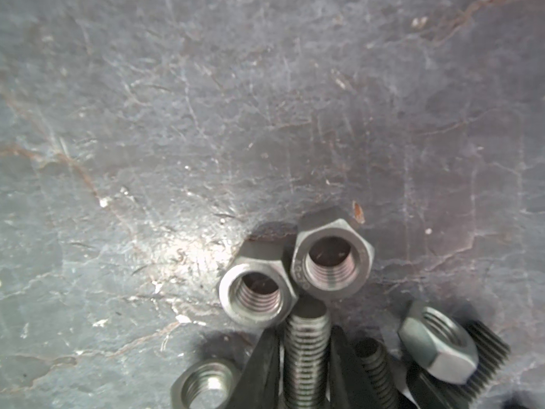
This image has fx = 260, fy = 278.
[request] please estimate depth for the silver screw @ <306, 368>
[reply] 3.3 inches.
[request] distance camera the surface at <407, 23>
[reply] 2.6 inches.
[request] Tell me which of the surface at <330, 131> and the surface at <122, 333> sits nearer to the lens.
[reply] The surface at <330, 131>.
